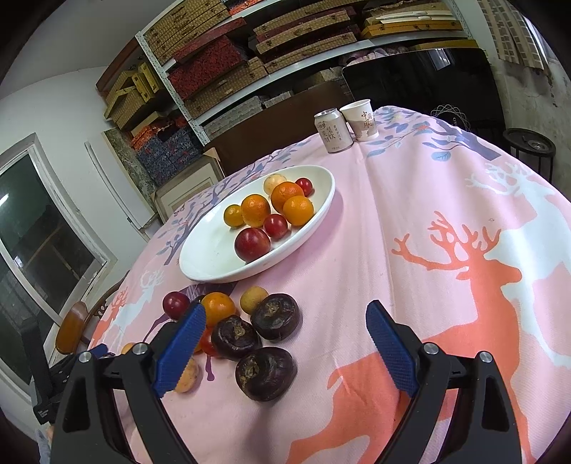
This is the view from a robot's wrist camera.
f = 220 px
(1) Measured from the camera, is pixel 265,147 farther than pixel 296,155?
[1] No [2] Yes
Solution: [2] Yes
(2) Depth ordering question: pixel 276,363 in front of pixel 335,419 relative to the camera?
[1] No [2] Yes
Solution: [1] No
(3) Tell me how far it is between pixel 276,363 and pixel 136,220.
[1] 1187.6 centimetres [2] 610.7 centimetres [3] 161.5 centimetres [4] 314.0 centimetres
Solution: [3] 161.5 centimetres
(4) Does pixel 183,248 lie farther from the camera than pixel 136,220?
[1] No [2] Yes
Solution: [1] No
(5) Looking at this photo, what's the depth of pixel 322,185?
[1] 14.0 centimetres [2] 30.4 centimetres
Solution: [2] 30.4 centimetres
